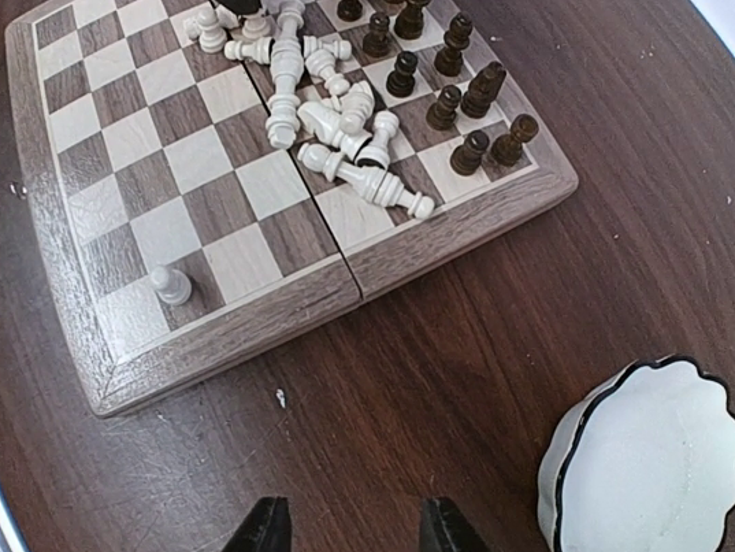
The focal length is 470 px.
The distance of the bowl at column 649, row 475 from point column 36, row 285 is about 37.6 cm.
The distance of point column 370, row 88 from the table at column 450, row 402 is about 16.5 cm.
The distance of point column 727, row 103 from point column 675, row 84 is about 7.1 cm.
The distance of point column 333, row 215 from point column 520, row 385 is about 13.4 cm.
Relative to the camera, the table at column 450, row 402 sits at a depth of 23.3 cm.
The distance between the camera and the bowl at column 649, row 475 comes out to 22.5 cm.
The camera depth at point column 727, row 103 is 31.7 cm.
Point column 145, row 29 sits 23.6 cm from the camera.
